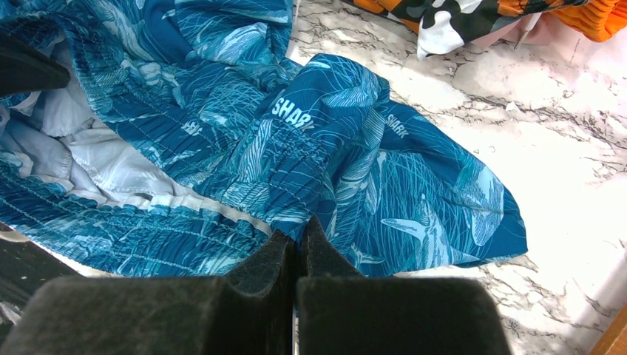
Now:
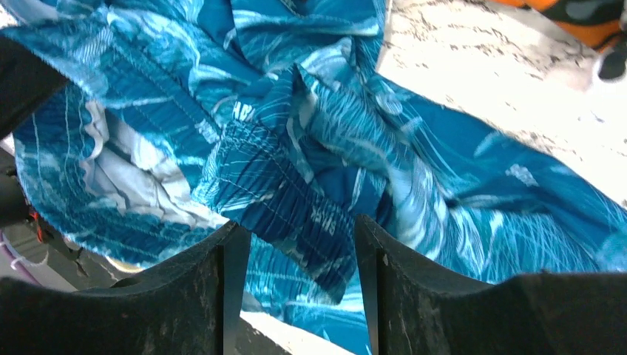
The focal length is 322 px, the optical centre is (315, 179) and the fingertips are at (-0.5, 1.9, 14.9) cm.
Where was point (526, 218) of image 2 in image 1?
[403, 153]
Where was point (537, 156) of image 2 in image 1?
[404, 108]
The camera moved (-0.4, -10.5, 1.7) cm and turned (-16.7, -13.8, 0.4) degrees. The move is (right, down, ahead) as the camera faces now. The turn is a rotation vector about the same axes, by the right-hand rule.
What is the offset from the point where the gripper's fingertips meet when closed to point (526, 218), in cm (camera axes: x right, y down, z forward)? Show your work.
Same point in image 1: (403, 153)
Lens distortion: small
With the camera's turn undone = (403, 153) rotated by (16.7, 13.8, -0.4) degrees = (505, 43)
Shift in y = 43 − 218 = -175 px
Pixels from centre = 43 − 179 = -136 px
Depth = (focal length × move down − pixels from centre × move ahead) ÷ shift = (322 × (-10.5) − (-136) × 1.7) ÷ (-175) = (-3381 − (-231.2)) ÷ (-175) = -3149.8 ÷ (-175) = 18.0 cm
Right of the camera ≈ 12.0 cm
Down from the camera ≈ 2.2 cm
From the fingertips = (right, down, depth) − fingertips = (12.0, 2.2, 18.0) − (-0.5, 1.9, 14.9) = (12.5, 0.3, 3.1) cm
Between the fingers? no
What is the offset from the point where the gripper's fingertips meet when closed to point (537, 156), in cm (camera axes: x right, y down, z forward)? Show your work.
Same point in image 1: (404, 108)
Lens distortion: small
With the camera's turn undone = (404, 108) rotated by (16.7, 13.8, -0.4) degrees = (513, -17)
Shift in y = -17 − 156 = -173 px
Pixels from centre = -17 − 179 = -196 px
Depth = (focal length × move down − pixels from centre × move ahead) ÷ shift = (322 × (-10.5) − (-196) × 1.7) ÷ (-173) = (-3381 − (-333.2)) ÷ (-173) = -3047.8 ÷ (-173) = 17.6 cm
Right of the camera ≈ 12.3 cm
Down from the camera ≈ -1.3 cm
From the fingertips = (right, down, depth) − fingertips = (12.3, -1.3, 17.6) − (-0.5, 1.9, 14.9) = (12.8, -3.2, 2.7) cm
Between the fingers? no
